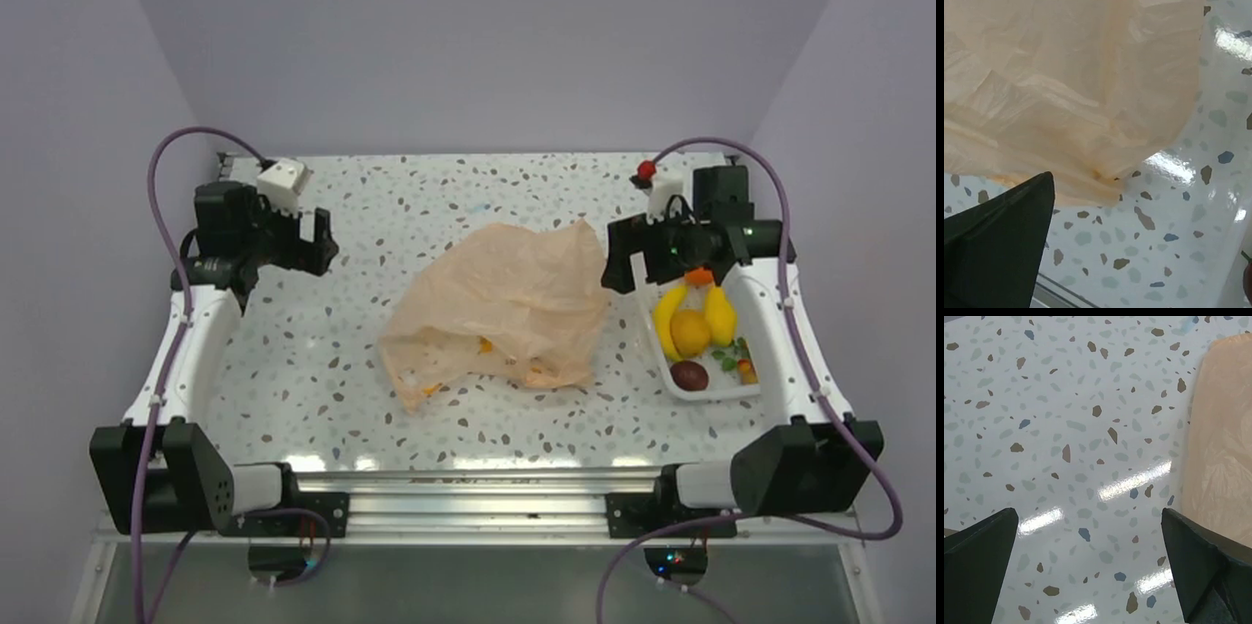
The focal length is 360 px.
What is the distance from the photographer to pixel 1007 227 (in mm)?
109

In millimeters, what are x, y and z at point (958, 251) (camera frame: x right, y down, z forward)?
(-30, 21, 85)

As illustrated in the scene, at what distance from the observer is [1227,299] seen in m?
0.31

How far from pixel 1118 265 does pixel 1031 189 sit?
296 mm

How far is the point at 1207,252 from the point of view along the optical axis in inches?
14.27

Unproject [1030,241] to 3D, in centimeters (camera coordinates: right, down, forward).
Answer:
(-2.2, 3.0, 12.7)

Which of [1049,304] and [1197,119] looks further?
[1049,304]

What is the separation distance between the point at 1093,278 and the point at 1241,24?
0.31m

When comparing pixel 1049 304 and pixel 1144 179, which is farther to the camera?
pixel 1049 304

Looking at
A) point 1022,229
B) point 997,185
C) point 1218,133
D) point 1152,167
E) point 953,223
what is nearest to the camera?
point 953,223

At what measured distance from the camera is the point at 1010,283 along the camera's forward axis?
0.368 feet

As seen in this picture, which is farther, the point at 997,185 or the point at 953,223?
the point at 997,185

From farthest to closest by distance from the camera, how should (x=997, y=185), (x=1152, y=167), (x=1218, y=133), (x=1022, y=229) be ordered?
(x=997, y=185)
(x=1152, y=167)
(x=1218, y=133)
(x=1022, y=229)

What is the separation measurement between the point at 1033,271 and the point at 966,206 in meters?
0.35

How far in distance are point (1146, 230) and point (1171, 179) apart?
6.4 centimetres

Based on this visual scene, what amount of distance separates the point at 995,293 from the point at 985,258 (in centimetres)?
1.3

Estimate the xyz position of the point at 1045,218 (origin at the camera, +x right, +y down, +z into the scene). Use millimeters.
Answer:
(-20, 25, 145)

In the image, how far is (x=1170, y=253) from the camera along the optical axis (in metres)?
0.38

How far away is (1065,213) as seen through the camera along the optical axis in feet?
1.34

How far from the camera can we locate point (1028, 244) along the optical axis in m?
0.13

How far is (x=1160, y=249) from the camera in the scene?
14.97 inches

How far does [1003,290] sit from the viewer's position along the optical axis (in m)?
0.11

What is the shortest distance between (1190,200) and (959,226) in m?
0.29
